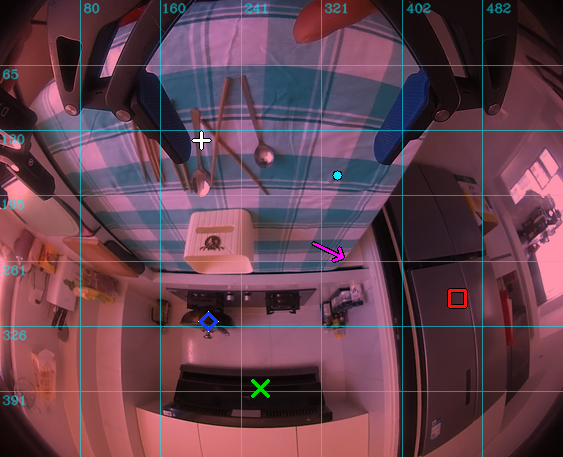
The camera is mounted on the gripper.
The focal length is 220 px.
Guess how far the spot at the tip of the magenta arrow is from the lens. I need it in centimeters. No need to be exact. 85
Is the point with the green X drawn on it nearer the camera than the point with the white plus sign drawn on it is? no
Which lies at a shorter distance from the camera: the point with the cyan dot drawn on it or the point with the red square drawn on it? point with the cyan dot drawn on it
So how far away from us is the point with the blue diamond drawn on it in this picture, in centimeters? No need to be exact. 97
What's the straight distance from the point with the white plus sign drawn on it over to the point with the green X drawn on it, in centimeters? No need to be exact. 128
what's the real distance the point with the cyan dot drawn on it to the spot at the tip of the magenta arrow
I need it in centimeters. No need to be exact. 48
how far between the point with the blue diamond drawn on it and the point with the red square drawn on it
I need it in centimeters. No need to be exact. 131
